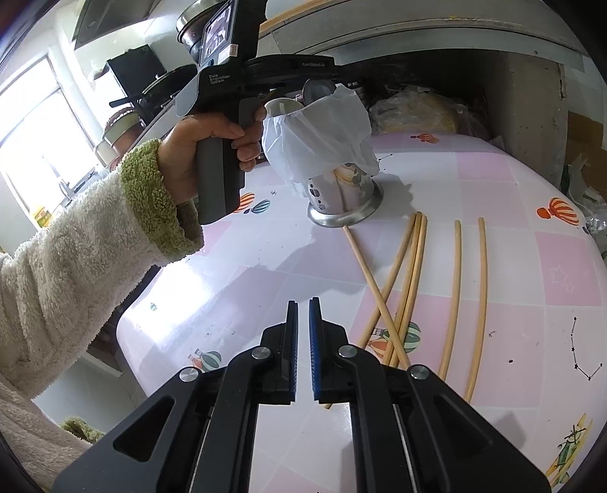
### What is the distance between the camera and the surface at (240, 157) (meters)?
0.188 meters.

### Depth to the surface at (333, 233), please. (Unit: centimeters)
31.1 centimeters.

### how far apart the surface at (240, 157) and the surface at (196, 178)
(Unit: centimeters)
4.7 centimeters.

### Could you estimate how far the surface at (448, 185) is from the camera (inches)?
10.9 inches.

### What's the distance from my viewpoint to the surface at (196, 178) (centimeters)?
19.3 centimeters.

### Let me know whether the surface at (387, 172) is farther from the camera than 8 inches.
Yes.

